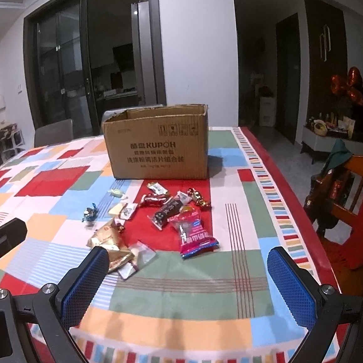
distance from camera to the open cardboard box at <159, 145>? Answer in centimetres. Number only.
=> 40.6
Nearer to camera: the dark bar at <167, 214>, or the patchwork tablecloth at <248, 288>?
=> patchwork tablecloth
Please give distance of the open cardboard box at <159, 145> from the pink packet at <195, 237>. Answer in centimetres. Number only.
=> 21.9
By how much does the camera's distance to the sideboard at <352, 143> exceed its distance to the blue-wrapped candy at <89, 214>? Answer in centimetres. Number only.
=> 139.5
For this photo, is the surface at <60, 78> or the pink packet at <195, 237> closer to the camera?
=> pink packet at <195, 237>
